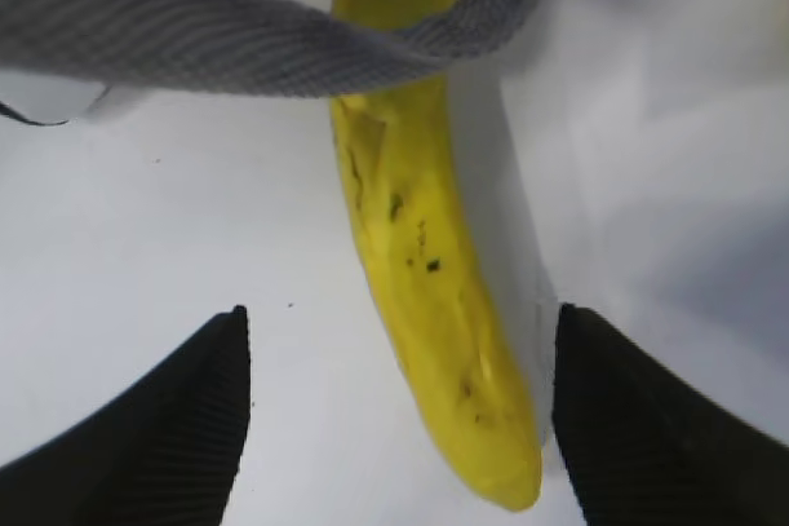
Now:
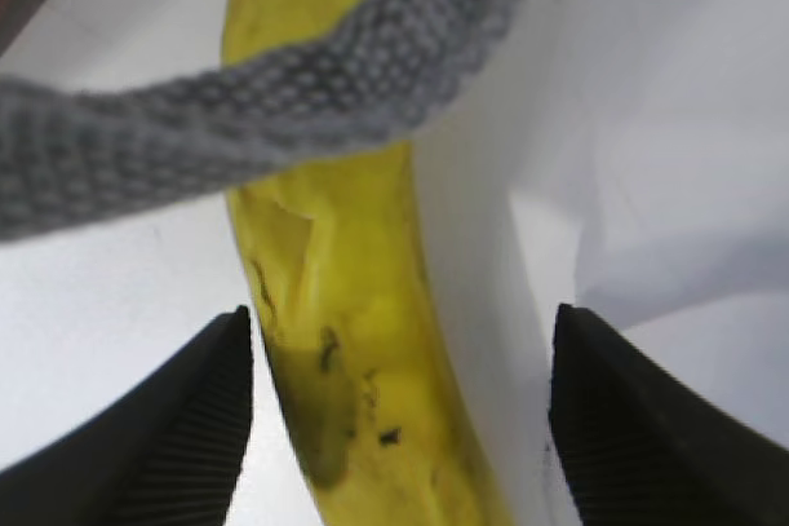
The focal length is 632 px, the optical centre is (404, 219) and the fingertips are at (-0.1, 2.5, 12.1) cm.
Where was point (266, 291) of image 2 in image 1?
[356, 168]
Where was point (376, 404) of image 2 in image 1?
[424, 243]
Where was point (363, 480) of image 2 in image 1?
[416, 294]
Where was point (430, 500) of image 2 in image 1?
[458, 310]
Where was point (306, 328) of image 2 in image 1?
[382, 192]
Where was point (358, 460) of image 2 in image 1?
[412, 281]
